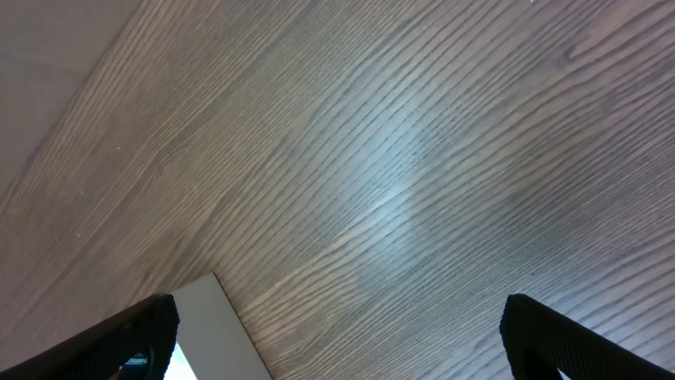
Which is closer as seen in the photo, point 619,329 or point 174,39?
point 619,329

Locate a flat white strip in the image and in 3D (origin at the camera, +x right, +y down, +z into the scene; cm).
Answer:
[222, 326], at (-12.8, 15.7, 38.7)

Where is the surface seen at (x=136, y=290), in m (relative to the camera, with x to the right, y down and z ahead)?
(-0.270, 0.139, 0.463)

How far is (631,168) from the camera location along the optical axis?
282 millimetres

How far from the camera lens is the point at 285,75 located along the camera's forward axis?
371 mm

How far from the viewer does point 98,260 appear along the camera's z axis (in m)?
0.48

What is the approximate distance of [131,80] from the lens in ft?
1.43

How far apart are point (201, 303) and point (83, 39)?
352 millimetres

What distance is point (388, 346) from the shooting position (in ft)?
1.18

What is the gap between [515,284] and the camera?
317 millimetres

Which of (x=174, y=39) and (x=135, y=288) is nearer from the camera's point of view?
(x=174, y=39)

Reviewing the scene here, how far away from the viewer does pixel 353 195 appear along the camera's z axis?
1.176ft

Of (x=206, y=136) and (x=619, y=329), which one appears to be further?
(x=206, y=136)

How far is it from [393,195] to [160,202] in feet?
0.98

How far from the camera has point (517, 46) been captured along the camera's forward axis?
30.0cm

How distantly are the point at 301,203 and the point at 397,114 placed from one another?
139 millimetres

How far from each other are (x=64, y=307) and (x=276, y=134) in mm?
439

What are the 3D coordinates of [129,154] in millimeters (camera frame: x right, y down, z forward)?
(-270, -45, 448)
